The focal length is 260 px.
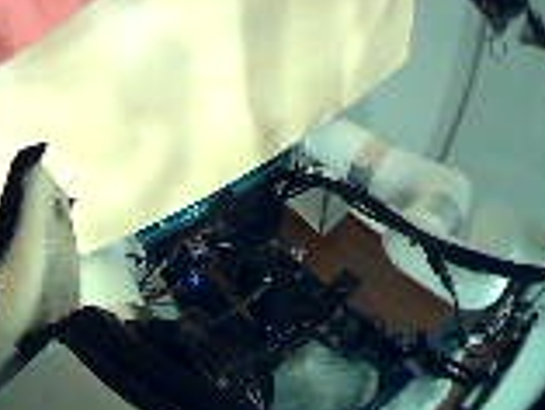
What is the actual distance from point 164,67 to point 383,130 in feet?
4.431

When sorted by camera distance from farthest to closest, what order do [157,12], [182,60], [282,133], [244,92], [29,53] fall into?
[282,133] > [244,92] > [182,60] > [157,12] > [29,53]

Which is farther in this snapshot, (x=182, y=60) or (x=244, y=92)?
(x=244, y=92)

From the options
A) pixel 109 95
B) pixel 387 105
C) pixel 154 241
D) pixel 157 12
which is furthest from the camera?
pixel 387 105

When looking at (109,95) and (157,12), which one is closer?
(157,12)

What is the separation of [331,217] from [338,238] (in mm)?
258

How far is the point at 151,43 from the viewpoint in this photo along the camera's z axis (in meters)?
0.176

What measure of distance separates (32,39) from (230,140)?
10.10 inches

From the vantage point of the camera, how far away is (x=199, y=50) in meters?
0.213

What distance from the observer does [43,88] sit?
5.51 inches

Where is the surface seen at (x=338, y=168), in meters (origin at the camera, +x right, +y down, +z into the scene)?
(0.119, -0.059, 0.497)

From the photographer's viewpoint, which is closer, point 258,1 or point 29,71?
point 29,71

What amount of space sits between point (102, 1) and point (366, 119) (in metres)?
1.425

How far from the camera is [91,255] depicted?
0.320 m

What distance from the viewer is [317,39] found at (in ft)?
1.061

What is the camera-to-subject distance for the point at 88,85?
0.164m

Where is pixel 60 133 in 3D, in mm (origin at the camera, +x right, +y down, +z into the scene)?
(-180, -45, 177)

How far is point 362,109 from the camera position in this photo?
1.348 m

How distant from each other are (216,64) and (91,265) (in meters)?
0.301

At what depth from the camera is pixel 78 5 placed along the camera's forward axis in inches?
3.66

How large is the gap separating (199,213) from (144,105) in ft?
0.927

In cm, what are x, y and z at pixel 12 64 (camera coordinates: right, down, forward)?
(-18.7, -8.1, 11.0)

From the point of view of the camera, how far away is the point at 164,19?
0.169m
